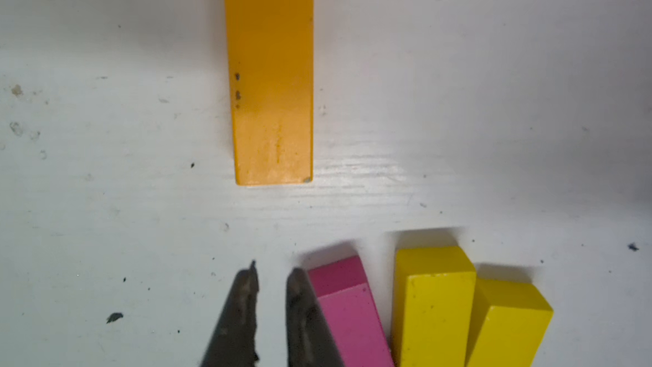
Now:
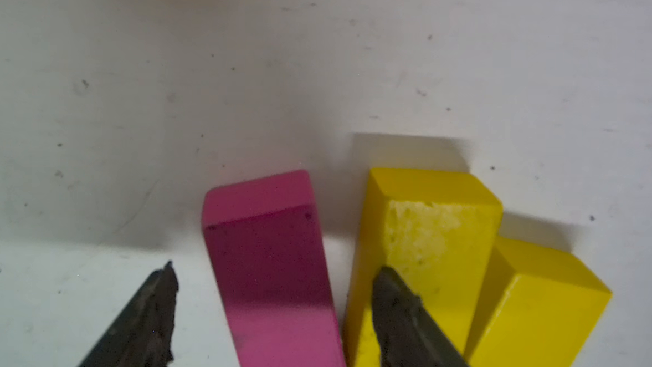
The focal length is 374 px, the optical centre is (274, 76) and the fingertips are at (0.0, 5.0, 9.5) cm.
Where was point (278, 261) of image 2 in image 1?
[348, 313]
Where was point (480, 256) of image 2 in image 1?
[466, 300]
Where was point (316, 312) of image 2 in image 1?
[374, 341]
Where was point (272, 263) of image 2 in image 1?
[346, 317]
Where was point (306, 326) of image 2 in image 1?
[369, 348]
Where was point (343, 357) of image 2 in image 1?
[393, 363]
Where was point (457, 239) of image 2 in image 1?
[451, 292]
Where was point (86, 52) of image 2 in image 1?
[227, 210]
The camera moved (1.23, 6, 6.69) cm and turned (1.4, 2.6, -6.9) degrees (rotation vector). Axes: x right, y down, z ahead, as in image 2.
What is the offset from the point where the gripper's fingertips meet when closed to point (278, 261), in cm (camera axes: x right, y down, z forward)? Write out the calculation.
Match in image 1: (348, 313)
Lens distortion: small, but non-square pixels can throw off triangulation
Depth by eye: about 9.5 cm
Right of the camera: about 0.1 cm
Down from the camera: about 4.4 cm
Offset = (right, down, depth) - fingertips = (0.1, 4.4, 9.5) - (0.0, 5.0, 9.5) = (0.1, -0.6, 0.0) cm
Is that point where the fingertips would close? yes
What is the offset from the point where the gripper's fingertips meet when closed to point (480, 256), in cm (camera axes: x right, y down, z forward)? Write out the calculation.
Match in image 1: (466, 300)
Lens distortion: small, but non-square pixels can throw off triangulation
Depth by eye: about 9.6 cm
Right of the camera: about 5.3 cm
Down from the camera: about 4.3 cm
Offset = (right, down, depth) - fingertips = (5.3, 4.3, 9.6) - (0.0, 5.0, 9.5) = (5.3, -0.7, 0.1) cm
Is that point where the fingertips would close? no
